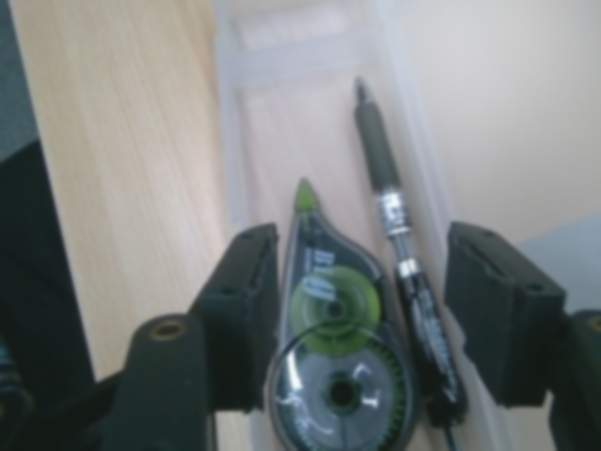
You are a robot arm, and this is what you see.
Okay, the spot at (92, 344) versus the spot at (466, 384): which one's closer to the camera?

spot at (466, 384)

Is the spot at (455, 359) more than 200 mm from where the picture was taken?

No.

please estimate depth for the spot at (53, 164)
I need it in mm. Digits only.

192

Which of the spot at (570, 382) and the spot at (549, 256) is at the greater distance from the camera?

spot at (549, 256)

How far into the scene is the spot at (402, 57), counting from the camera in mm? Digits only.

185

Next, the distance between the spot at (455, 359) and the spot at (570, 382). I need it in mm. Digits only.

80

